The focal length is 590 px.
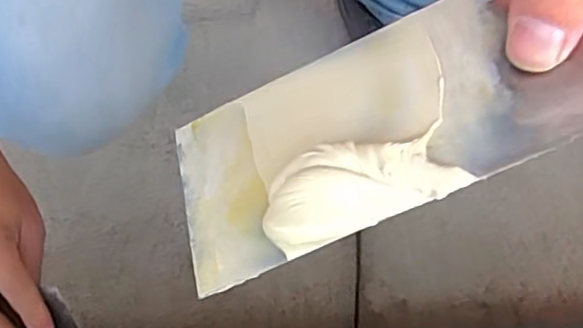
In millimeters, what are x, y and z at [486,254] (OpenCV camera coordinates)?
(252, 114, 824)

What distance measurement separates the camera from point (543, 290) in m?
0.83

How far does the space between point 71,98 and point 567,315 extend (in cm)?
71.6

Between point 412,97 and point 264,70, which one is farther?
point 264,70

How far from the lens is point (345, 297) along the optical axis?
0.80 meters

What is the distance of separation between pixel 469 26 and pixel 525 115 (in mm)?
43

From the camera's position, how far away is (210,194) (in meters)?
0.21

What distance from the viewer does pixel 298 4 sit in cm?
80.9

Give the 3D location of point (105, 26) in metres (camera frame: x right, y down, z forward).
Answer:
(-0.122, -0.090, 0.367)

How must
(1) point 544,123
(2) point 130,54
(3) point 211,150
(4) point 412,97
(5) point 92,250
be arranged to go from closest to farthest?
(1) point 544,123, (4) point 412,97, (3) point 211,150, (2) point 130,54, (5) point 92,250

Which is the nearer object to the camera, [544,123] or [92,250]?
[544,123]

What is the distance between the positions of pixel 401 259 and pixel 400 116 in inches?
25.19

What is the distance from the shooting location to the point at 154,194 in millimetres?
767

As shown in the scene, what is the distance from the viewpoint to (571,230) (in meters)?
0.84

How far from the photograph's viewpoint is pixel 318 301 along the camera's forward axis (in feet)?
2.60

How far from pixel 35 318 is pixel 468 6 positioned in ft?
1.25

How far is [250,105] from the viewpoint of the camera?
0.22m

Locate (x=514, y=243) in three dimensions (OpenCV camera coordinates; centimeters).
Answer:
(29.0, 10.1, 83.2)

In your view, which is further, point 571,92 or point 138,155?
point 138,155

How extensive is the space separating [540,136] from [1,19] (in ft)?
1.02

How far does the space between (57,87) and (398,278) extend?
0.57 m

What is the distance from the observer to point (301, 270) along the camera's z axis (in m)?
0.80

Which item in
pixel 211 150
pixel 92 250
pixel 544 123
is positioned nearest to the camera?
pixel 544 123
